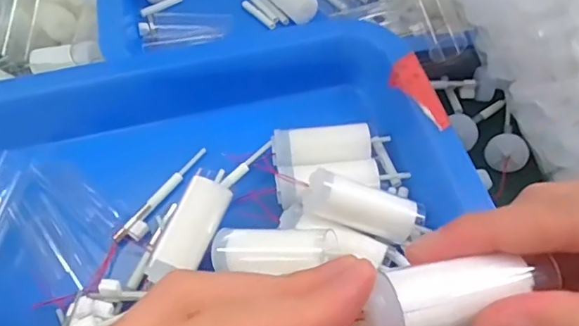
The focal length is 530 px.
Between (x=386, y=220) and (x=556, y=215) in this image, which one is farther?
(x=386, y=220)

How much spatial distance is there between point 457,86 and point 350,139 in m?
0.101

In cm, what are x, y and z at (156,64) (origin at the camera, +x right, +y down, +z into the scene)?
(-7.2, -5.3, 28.7)

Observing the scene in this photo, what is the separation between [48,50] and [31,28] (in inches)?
1.09

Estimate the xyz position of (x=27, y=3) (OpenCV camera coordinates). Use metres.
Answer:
(-0.174, -0.106, 0.351)

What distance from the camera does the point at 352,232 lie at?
23.2 centimetres

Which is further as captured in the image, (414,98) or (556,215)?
(414,98)

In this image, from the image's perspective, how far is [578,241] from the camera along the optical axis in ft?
0.448

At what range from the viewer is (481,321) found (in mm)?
132

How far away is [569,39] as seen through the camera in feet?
0.821

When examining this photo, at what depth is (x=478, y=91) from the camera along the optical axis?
0.320 meters

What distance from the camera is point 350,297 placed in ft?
0.411

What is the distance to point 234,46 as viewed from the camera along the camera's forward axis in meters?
0.300

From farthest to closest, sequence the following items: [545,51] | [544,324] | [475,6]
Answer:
[475,6]
[545,51]
[544,324]

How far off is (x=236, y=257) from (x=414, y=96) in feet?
0.386

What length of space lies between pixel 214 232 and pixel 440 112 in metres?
0.121

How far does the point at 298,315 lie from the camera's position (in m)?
0.119

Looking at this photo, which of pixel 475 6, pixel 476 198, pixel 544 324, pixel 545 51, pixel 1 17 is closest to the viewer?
pixel 544 324

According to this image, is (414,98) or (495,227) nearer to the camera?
(495,227)

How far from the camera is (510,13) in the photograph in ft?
0.881

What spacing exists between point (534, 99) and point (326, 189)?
0.122 m

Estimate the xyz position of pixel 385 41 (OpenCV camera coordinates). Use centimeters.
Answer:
(5.1, -6.5, 28.4)

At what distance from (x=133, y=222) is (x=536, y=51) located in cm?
21.3
